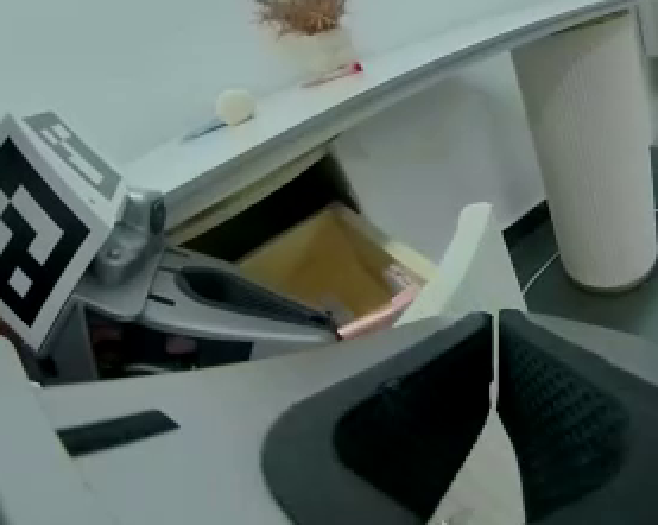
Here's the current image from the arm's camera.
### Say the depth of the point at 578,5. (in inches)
I'd say 13.7 inches.

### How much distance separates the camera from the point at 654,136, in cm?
Roughly 111.3 centimetres.

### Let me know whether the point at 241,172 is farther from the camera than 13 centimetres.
yes

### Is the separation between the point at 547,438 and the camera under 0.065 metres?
no

